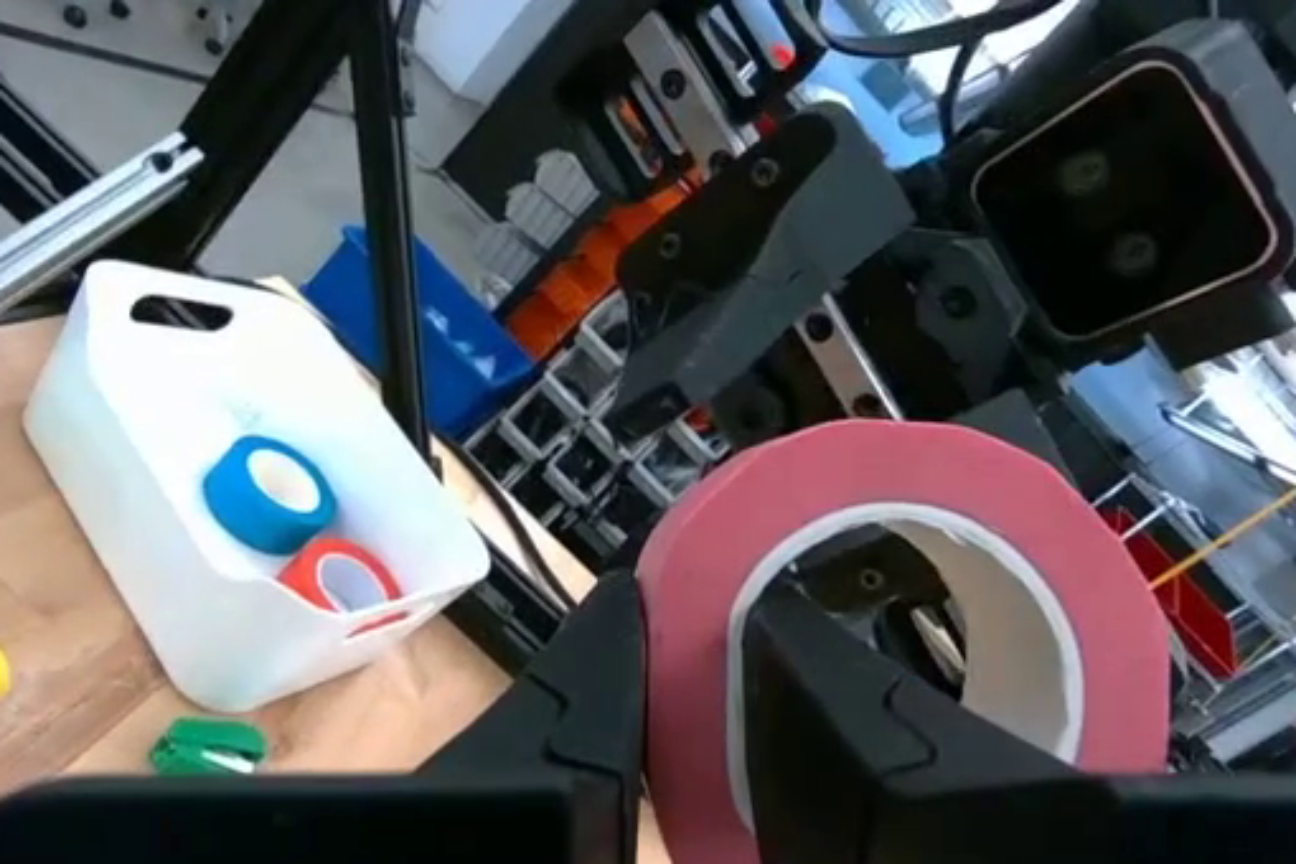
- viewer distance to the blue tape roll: 38 centimetres
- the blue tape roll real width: 6 centimetres
